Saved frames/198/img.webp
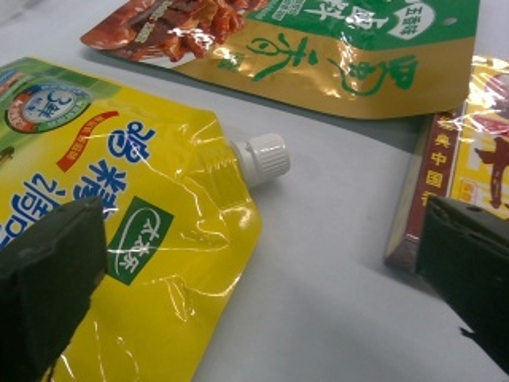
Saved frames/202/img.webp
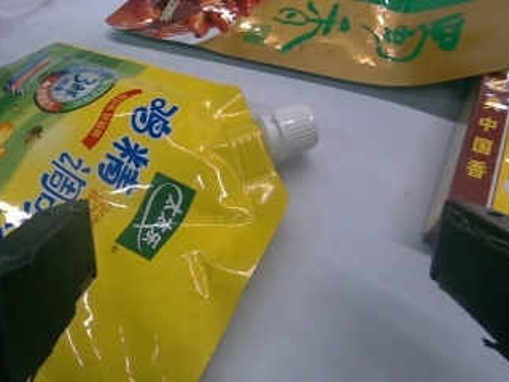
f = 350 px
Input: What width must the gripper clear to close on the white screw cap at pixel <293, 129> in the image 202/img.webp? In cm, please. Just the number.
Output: 2.2
